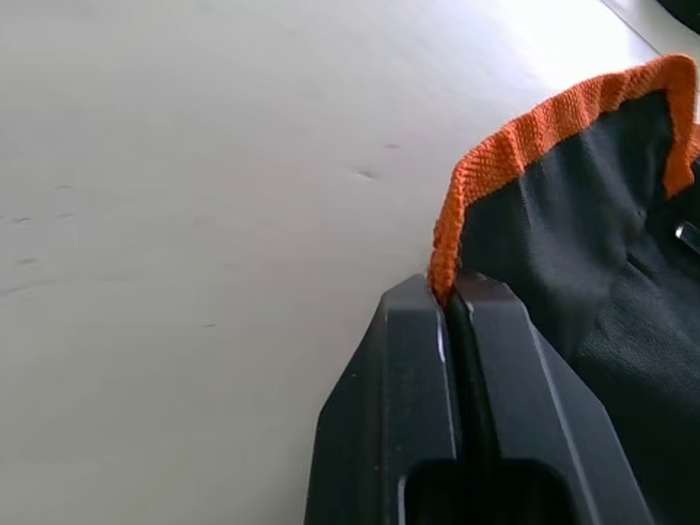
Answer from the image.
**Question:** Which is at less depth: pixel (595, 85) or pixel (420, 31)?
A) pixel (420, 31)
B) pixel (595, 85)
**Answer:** B

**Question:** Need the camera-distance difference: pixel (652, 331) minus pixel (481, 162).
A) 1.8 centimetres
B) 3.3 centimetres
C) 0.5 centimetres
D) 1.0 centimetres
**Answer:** B

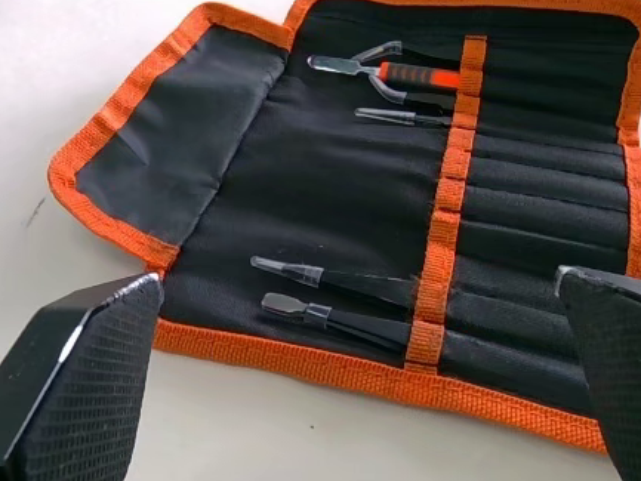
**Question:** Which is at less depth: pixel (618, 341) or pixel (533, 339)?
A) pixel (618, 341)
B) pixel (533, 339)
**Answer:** A

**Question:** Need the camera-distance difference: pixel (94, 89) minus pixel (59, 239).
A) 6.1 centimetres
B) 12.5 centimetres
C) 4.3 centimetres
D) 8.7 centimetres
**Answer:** A

